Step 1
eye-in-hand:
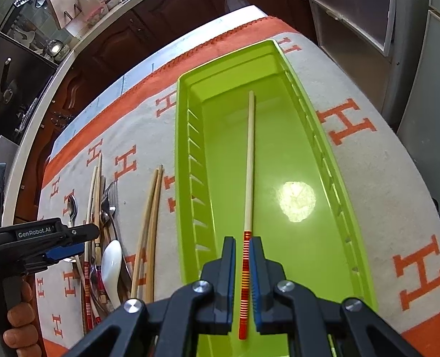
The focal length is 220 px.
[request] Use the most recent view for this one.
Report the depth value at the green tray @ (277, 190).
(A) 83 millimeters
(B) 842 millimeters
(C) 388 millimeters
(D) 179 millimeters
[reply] D
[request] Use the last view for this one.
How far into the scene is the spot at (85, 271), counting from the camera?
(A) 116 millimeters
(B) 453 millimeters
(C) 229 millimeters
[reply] C
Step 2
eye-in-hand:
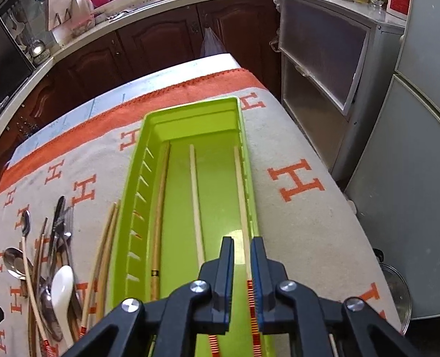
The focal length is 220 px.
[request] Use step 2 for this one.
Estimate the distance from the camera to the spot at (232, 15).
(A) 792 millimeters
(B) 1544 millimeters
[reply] A
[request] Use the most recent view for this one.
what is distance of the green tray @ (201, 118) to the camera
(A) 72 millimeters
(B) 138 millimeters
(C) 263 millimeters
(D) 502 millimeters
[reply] C
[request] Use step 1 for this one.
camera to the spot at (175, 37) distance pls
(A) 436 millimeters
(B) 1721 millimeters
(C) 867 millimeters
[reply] C
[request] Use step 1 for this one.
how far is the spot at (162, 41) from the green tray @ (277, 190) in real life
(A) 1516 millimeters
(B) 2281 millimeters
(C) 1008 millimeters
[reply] C
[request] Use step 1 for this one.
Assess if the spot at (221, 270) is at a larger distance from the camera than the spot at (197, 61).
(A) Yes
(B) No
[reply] B
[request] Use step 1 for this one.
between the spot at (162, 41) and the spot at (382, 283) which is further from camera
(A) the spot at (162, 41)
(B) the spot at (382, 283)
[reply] A
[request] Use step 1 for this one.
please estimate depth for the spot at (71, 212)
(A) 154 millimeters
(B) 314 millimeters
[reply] B
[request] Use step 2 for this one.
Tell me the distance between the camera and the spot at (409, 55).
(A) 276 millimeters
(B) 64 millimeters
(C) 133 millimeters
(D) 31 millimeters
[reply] A
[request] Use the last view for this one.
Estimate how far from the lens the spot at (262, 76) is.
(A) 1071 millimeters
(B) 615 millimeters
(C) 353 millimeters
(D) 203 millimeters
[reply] A
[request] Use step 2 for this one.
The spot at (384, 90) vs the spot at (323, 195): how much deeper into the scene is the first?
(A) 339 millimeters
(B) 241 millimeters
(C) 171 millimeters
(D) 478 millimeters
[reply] B
